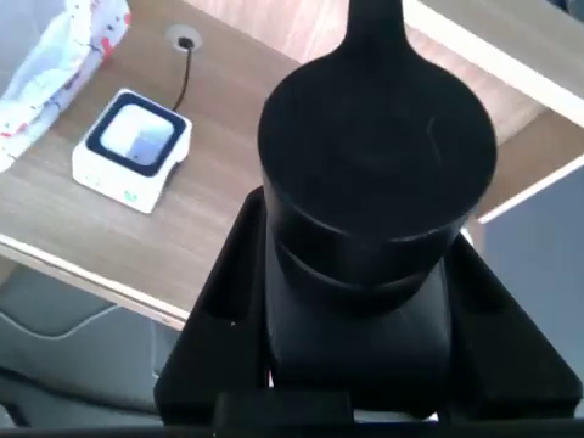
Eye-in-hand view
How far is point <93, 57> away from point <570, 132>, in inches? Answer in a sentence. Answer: The vector from point <93, 57> to point <570, 132> has a length of 27.0 inches.
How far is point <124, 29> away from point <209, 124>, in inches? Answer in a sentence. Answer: The vector from point <124, 29> to point <209, 124> has a length of 7.7 inches.
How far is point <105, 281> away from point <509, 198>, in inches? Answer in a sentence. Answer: The vector from point <105, 281> to point <509, 198> has a length of 24.0 inches.
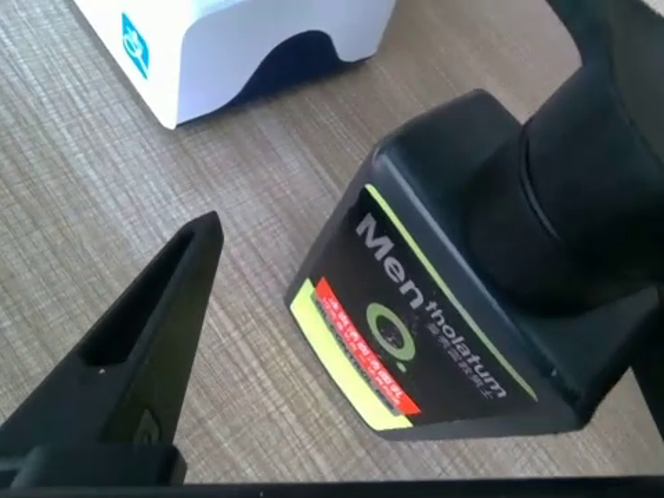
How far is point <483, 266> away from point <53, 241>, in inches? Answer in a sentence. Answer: The vector from point <483, 266> to point <53, 241> has a length of 5.8 inches.
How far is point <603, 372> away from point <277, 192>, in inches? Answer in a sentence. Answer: The vector from point <603, 372> to point <277, 192> has a length of 5.6 inches.
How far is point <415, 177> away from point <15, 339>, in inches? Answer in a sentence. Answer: The vector from point <415, 177> to point <15, 339> has a length of 5.4 inches.
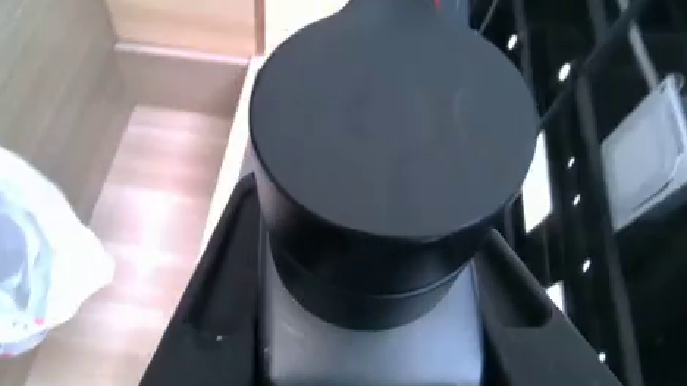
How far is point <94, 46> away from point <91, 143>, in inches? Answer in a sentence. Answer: The vector from point <94, 46> to point <91, 143> has a length of 5.9 inches.
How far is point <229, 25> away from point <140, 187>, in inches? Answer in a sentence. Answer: The vector from point <229, 25> to point <140, 187> has a length of 12.0 inches.
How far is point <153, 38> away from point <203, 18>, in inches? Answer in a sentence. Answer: The vector from point <153, 38> to point <203, 18> has a length of 4.2 inches.
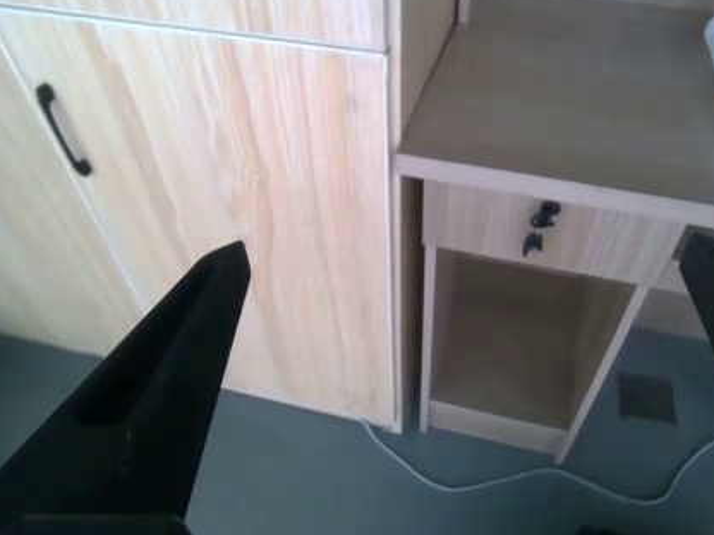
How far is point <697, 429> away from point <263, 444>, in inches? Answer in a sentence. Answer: The vector from point <697, 429> to point <263, 444> has a length of 33.5 inches.
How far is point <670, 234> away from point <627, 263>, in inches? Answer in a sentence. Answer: The vector from point <670, 234> to point <627, 263> has a length of 2.4 inches.
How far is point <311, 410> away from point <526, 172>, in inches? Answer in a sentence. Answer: The vector from point <311, 410> to point <526, 172> has a length of 29.2 inches.
